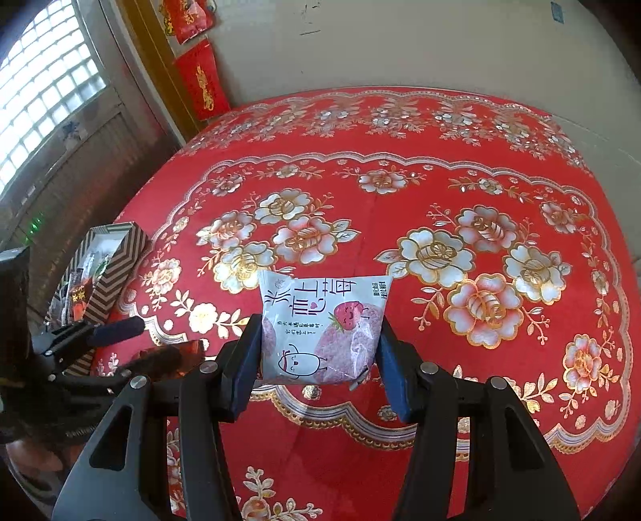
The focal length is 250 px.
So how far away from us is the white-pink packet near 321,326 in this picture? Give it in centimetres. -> Its depth is about 10.6 cm.
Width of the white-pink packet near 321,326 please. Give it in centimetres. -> It measures about 5.2 cm.
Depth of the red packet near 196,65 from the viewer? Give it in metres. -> The camera is 0.492 m from the red packet near 196,65.
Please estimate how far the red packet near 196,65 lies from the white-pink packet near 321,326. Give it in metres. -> I get 0.808 m.
